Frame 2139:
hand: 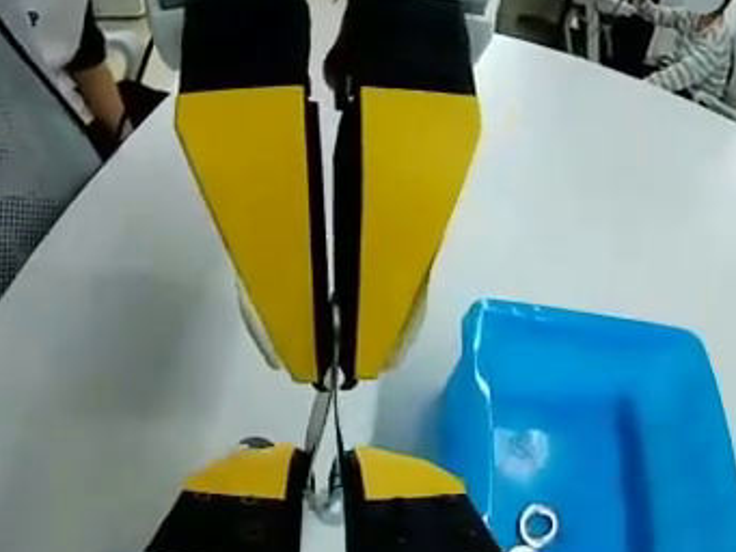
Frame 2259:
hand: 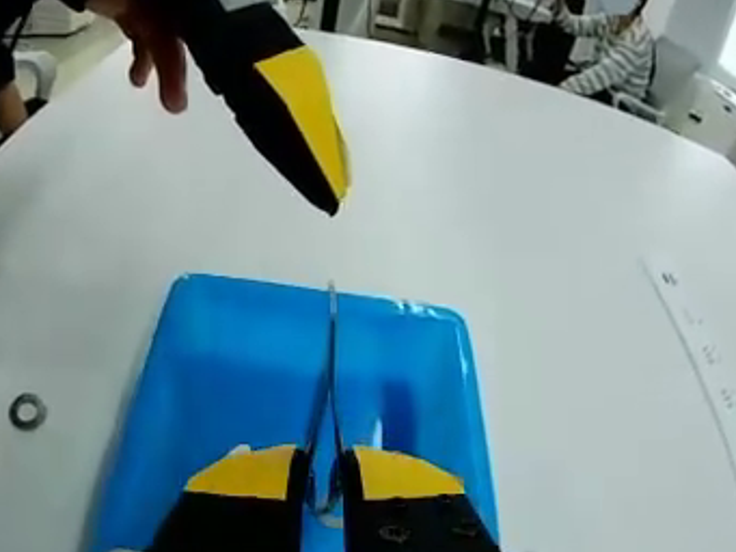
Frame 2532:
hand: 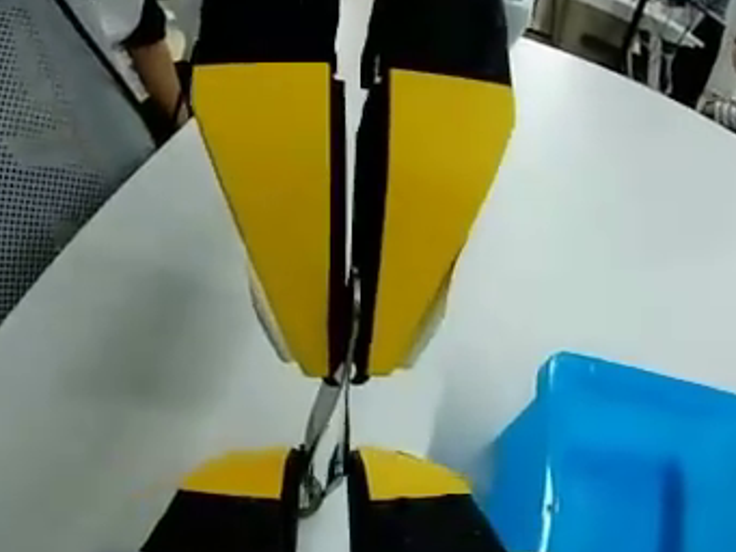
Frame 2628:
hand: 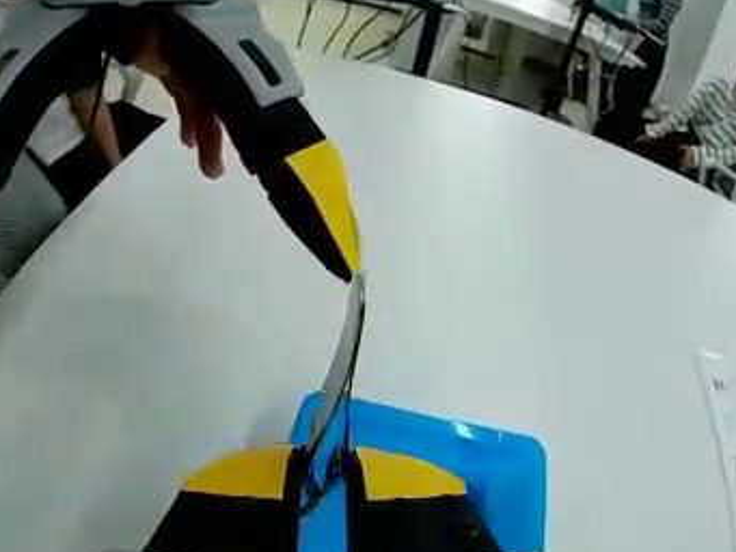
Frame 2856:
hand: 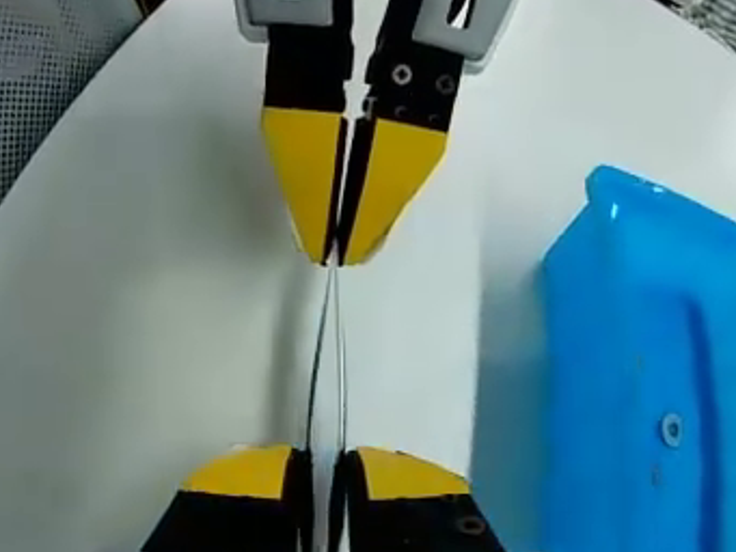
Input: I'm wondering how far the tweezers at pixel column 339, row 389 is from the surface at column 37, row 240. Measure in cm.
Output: approx. 12.6 cm
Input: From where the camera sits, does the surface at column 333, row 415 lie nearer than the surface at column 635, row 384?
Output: no
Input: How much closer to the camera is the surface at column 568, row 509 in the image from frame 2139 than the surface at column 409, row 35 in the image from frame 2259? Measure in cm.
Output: 270.7 cm
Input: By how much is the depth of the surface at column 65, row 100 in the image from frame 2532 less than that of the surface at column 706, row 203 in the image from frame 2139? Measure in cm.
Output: 16.6 cm
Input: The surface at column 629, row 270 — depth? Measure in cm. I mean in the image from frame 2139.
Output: approx. 27.8 cm
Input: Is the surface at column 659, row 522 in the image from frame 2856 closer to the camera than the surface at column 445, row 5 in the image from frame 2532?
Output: no
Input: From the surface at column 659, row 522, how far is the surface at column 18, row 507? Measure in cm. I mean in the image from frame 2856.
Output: approx. 22.7 cm
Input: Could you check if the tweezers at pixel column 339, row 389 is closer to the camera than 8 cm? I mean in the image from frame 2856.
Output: no
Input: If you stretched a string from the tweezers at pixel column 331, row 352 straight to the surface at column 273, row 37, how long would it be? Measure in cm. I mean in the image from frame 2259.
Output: approx. 13.0 cm
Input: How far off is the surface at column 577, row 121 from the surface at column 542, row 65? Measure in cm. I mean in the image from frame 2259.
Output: approx. 178.3 cm
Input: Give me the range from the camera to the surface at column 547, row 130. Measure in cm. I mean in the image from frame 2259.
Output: approx. 53.0 cm
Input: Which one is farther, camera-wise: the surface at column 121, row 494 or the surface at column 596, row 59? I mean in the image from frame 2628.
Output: the surface at column 596, row 59
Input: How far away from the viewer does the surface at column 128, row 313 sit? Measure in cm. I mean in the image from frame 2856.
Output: approx. 13.7 cm
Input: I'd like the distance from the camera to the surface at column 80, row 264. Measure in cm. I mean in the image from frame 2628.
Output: approx. 27.8 cm
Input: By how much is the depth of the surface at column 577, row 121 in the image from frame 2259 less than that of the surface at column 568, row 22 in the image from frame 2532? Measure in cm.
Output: 165.0 cm
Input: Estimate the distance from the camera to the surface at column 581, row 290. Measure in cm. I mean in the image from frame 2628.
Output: approx. 38.3 cm
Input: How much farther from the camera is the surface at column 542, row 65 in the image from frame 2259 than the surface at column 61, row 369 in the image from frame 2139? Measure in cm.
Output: 188.1 cm
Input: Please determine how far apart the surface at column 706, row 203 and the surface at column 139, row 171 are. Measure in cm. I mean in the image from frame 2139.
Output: approx. 51.3 cm
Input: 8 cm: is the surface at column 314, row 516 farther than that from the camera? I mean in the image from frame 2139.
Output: yes
